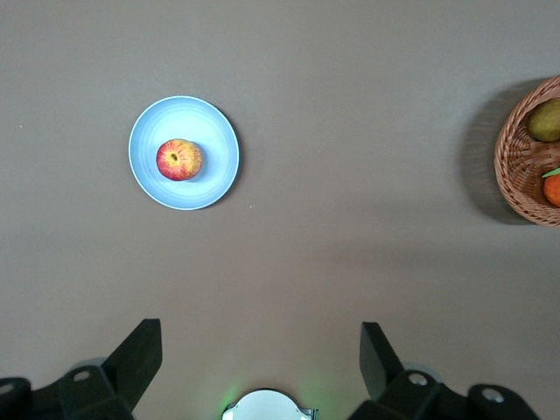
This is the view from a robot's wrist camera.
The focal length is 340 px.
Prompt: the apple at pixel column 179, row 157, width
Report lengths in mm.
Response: That'd be about 76 millimeters.

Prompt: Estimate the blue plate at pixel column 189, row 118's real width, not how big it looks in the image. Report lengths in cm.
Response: About 19.7 centimeters across.

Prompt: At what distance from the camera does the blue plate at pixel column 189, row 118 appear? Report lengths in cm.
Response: I'd say 60.4 centimeters.

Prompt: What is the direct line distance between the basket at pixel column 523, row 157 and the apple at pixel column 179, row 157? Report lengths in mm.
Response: Around 582 millimeters, point to point.

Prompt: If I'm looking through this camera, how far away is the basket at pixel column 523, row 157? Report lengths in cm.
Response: Looks like 57.3 centimeters.

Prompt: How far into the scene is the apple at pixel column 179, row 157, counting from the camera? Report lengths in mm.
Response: 562 millimeters.

